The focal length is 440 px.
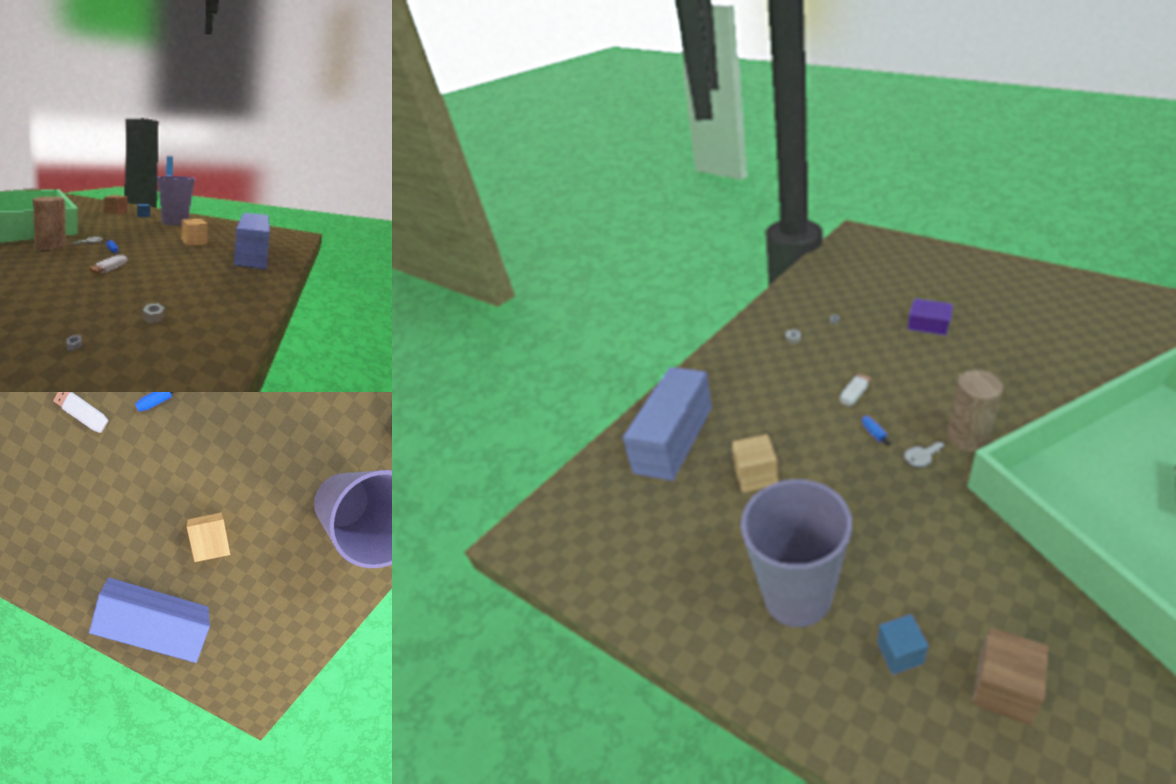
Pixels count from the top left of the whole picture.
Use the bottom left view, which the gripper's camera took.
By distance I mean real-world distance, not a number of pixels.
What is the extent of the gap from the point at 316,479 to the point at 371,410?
7.5 cm

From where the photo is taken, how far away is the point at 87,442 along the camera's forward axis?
40.1 centimetres

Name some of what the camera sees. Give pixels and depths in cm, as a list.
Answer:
- cup (373, 515): 40.3 cm
- block (150, 620): 40.7 cm
- cube (207, 537): 39.7 cm
- plug (157, 397): 37.8 cm

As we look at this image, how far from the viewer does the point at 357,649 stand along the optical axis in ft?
4.118

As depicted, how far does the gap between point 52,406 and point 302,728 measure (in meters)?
1.216

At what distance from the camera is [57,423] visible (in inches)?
15.57

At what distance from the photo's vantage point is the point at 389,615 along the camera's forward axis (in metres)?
1.220

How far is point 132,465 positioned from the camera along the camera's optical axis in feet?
1.338

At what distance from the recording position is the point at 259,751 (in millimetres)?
1379

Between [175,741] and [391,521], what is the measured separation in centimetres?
114.7

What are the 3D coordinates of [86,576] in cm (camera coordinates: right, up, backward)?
(-11.0, 1.2, -44.5)

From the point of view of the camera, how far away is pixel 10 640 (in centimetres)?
124.2

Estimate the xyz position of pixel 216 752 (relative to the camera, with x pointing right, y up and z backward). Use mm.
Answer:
(64, -515, -1379)

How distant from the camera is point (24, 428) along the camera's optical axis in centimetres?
39.7

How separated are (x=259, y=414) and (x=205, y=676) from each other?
27.3 centimetres
